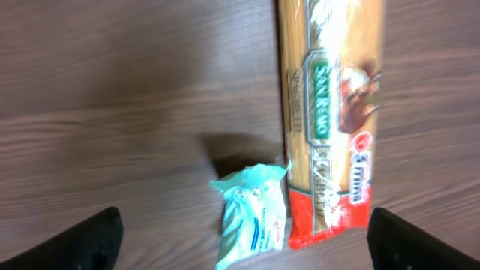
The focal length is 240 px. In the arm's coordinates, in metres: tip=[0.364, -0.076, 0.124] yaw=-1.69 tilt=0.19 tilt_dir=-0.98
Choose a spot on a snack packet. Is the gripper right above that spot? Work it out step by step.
Snack packet: at (256, 210)
Going straight down, the gripper lands at: (219, 125)
Offset right in the image: about 0.029 m
Offset up in the image: about -0.070 m
Image right, in the arm's axes = (cos(yaw), sin(yaw)) = (cos(-1.69), sin(-1.69)) = (-0.119, -0.993)
Image up, in the arm's axes = (-sin(yaw), cos(yaw)) = (0.993, -0.119)
Move = offset right * image right + offset up * image up = 0.029 * (-0.119, -0.993) + (-0.070) * (0.993, -0.119) = (-0.073, -0.020) m
New position = tip + move = (0.364, -0.076) + (-0.073, -0.020) = (0.291, -0.096) m
Distance to move = sqrt((-0.073)^2 + (-0.020)^2) = 0.076 m
Lined up (within 0.02 m)? 0.076 >= 0.02, so no
